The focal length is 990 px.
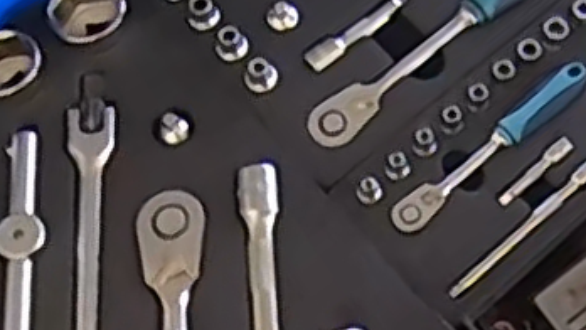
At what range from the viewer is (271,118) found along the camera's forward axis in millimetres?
525

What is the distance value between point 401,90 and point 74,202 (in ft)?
0.58

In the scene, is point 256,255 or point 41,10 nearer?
point 256,255

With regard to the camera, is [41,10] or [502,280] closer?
[502,280]

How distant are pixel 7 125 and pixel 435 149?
225mm

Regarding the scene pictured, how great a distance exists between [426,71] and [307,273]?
0.420 feet

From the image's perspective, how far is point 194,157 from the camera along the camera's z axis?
1.712ft

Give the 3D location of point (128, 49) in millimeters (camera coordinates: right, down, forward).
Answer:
(-89, -63, 553)

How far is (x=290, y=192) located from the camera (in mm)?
507

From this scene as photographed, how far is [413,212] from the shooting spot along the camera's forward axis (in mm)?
496

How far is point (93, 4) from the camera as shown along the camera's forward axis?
56.5cm

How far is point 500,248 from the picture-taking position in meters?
0.49

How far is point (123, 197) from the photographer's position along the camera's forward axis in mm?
515

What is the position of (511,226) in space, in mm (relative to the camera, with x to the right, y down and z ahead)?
(109, 31, 490)

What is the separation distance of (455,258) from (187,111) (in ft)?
0.53

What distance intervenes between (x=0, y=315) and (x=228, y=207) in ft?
0.39

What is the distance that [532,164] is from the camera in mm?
499

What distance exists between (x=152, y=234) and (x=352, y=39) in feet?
0.49

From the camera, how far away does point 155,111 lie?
53.6 centimetres

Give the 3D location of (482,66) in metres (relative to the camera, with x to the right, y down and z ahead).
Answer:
(0.100, -0.052, 0.518)
